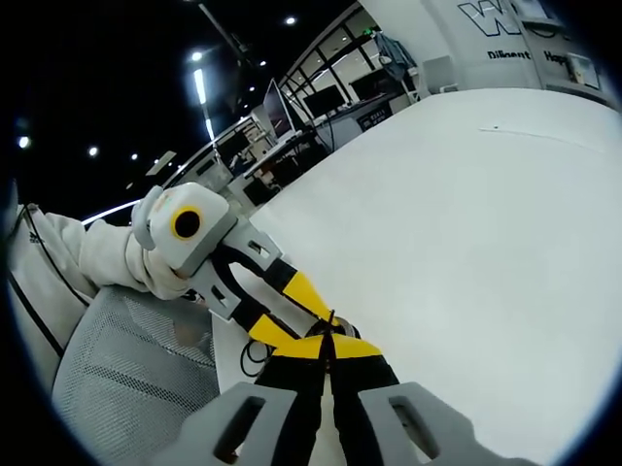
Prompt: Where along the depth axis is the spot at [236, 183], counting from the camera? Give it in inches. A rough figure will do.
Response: 145 inches

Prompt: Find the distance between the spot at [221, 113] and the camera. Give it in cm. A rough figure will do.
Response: 381 centimeters

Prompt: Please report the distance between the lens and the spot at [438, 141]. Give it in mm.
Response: 315 millimeters

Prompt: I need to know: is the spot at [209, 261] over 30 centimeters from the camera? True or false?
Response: false

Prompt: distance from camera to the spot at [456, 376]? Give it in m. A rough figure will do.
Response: 0.08 meters

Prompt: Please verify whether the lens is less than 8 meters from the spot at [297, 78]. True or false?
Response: true

